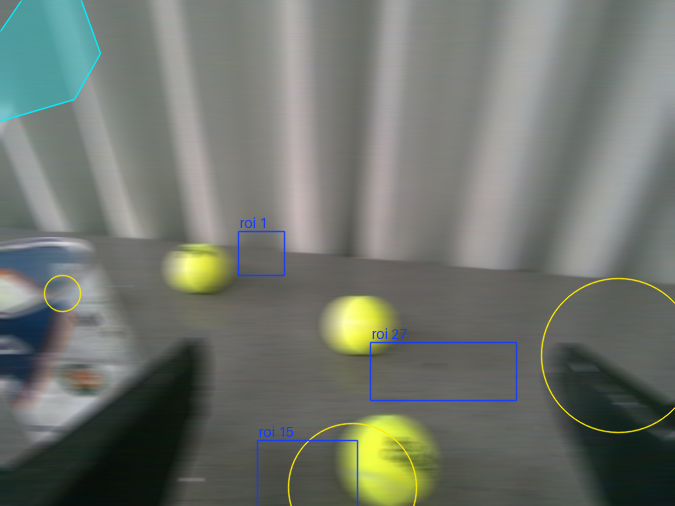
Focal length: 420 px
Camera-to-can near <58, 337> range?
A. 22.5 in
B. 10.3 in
B. 10.3 in
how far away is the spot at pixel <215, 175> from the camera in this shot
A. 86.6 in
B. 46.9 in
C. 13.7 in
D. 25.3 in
D. 25.3 in
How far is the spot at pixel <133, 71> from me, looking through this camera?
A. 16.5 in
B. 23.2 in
B. 23.2 in
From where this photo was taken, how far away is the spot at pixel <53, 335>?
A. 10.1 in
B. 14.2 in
A. 10.1 in
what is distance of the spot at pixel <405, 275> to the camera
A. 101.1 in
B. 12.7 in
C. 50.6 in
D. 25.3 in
D. 25.3 in
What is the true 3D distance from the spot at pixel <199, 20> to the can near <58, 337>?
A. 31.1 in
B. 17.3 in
B. 17.3 in
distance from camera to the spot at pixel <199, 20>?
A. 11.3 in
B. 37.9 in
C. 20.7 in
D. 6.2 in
C. 20.7 in
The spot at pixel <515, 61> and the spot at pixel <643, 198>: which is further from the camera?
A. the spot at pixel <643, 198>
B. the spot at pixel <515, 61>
A. the spot at pixel <643, 198>
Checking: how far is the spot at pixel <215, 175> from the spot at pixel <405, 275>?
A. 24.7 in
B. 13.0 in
B. 13.0 in
